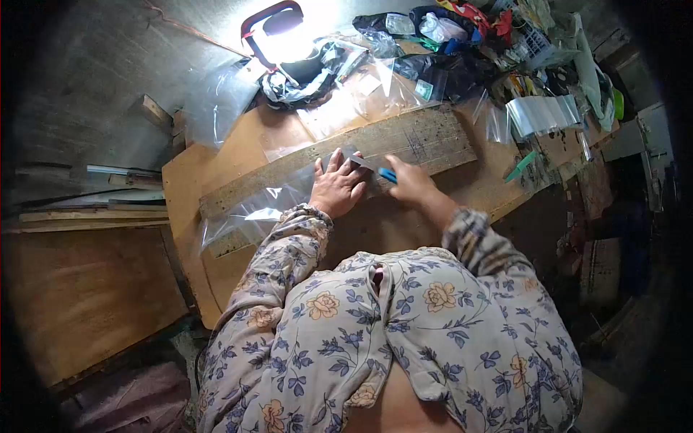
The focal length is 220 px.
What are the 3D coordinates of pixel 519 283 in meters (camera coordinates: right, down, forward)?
(0.239, 0.090, 0.213)

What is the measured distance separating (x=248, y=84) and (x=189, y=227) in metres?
0.431

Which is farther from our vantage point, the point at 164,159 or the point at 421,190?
the point at 164,159

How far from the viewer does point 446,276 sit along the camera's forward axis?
21.8 cm

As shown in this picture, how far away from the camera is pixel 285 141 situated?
524mm

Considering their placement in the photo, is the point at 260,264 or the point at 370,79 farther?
the point at 370,79

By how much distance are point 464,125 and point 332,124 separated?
13.95 inches

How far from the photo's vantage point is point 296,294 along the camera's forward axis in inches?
10.03

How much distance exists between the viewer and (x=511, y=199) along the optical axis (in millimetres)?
460

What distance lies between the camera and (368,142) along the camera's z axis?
18.69 inches

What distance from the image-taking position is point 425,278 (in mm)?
219

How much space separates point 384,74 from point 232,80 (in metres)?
0.420

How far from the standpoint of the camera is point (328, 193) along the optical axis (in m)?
0.428

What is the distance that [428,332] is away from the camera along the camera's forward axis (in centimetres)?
17.2

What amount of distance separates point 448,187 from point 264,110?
1.699ft

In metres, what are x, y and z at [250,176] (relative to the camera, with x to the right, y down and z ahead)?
(-0.211, -0.094, 0.491)

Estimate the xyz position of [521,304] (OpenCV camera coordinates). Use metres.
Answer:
(0.217, 0.105, 0.182)

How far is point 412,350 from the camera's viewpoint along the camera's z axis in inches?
6.49

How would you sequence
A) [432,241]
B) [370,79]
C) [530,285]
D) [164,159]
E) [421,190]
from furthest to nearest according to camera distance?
[164,159], [370,79], [432,241], [421,190], [530,285]

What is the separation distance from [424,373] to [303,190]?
1.319 feet

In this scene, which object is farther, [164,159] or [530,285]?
[164,159]

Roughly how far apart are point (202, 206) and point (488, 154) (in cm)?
76.2

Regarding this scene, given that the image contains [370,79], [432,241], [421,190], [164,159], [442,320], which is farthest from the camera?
[164,159]
